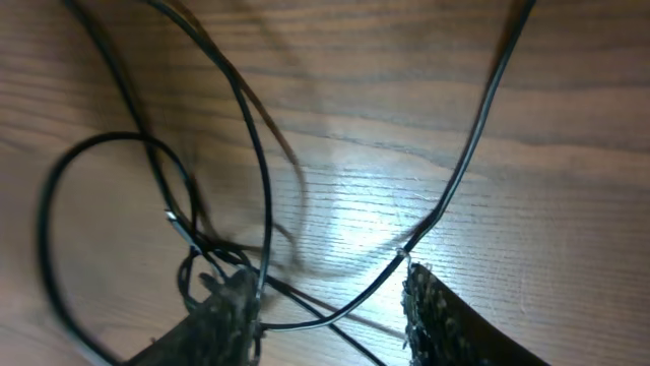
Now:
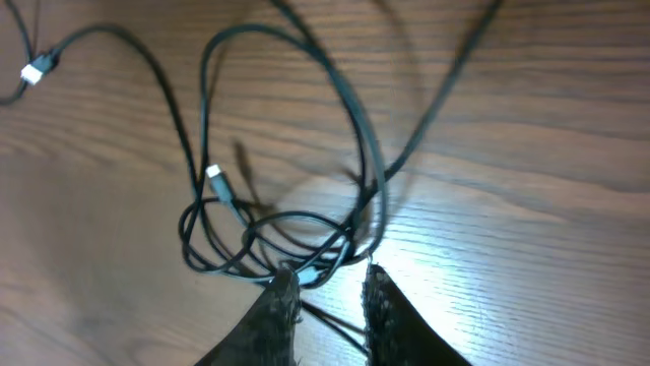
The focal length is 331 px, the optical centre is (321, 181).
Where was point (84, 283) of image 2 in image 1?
[34, 273]
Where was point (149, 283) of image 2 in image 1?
[98, 268]
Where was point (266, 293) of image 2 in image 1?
on the gripper
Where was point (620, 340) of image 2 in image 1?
[537, 286]
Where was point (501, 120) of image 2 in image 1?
[418, 78]
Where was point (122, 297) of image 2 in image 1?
[75, 284]
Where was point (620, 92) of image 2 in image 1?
[531, 41]
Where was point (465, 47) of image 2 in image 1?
out of view
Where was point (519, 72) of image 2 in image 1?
[432, 24]
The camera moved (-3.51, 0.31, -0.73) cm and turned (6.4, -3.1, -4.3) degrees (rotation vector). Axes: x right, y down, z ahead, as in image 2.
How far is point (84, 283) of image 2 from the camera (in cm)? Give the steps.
Match in image 1: (34, 273)
Lens distortion: small
Corrected for the turn = (34, 273) rotated by (-6.4, 3.1, 4.3) degrees = (48, 288)
Disparity in x = 48 − 84 = -36 px
Pixels from centre = 48 − 321 = -273 px
Depth = (focal length × move right − pixels from centre × move ahead) / disparity = (331 × (-3.51) − (-273) × (-0.73)) / (-36) = (-1161.81 − 199.29) / (-36) = -1361.1 / (-36) = 37.8 cm
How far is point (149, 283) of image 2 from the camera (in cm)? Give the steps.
Match in image 1: (98, 268)
Lens distortion: small
Corrected for the turn = (98, 268) rotated by (-6.4, 3.1, 4.3) degrees = (109, 288)
Disparity in x = 109 − 149 = -40 px
Pixels from centre = 109 − 321 = -212 px
Depth = (focal length × move right − pixels from centre × move ahead) / disparity = (331 × (-3.51) − (-212) × (-0.73)) / (-40) = (-1161.81 − 154.76) / (-40) = -1316.57 / (-40) = 32.9 cm
